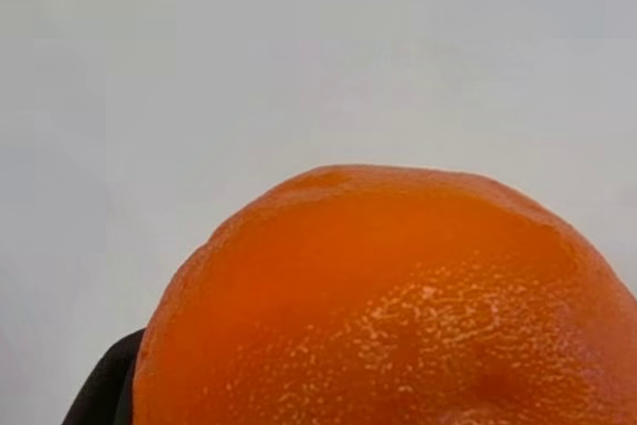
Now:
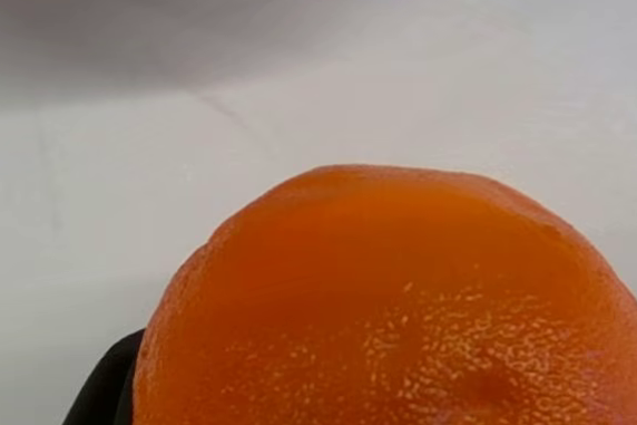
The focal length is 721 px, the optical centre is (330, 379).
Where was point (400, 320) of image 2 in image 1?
moved
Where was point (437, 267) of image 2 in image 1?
moved
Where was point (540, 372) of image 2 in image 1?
moved
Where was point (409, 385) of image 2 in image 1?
moved
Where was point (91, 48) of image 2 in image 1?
out of view
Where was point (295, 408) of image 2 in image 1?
moved
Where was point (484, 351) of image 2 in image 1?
moved
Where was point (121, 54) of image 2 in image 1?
out of view
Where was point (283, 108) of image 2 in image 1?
out of view
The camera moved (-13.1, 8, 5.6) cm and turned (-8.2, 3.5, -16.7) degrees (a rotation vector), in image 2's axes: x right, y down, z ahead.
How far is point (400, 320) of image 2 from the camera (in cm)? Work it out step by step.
In image 1: it moved, so can't triangulate
Depth by eye ≈ 7.5 cm
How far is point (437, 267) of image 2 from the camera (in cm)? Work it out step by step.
In image 1: it moved, so can't triangulate
Depth by eye ≈ 7.8 cm
